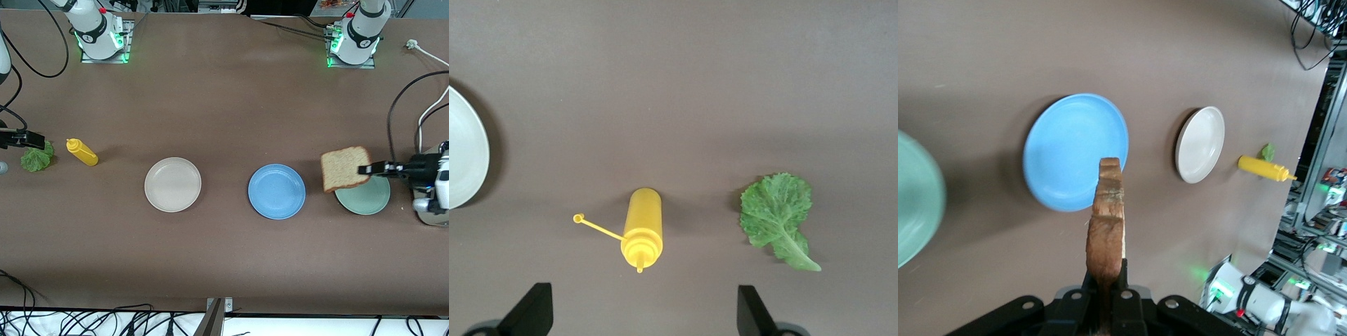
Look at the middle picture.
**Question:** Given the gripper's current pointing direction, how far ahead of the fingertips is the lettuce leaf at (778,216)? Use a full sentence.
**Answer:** Counting only the direction the gripper points, the lettuce leaf at (778,216) is ahead of the jaw tips by 30.4 cm.

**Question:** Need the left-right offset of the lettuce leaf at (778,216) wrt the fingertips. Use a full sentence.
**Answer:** Centering the tool tip on the lettuce leaf at (778,216) calls for a sideways translation of 17.7 cm right.

